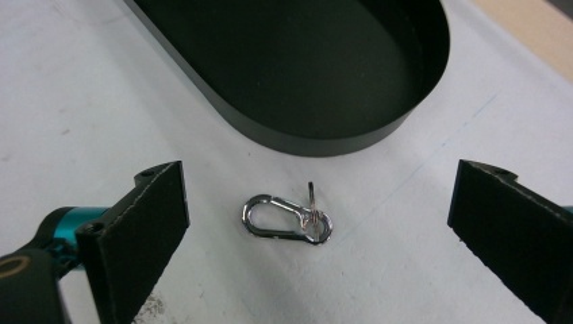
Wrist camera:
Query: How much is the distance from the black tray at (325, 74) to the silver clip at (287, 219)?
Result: 0.095 m.
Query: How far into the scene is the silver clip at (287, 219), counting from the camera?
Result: 0.158 m.
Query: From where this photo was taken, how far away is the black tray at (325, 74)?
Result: 0.188 m.
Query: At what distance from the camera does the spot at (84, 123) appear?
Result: 0.170 m.
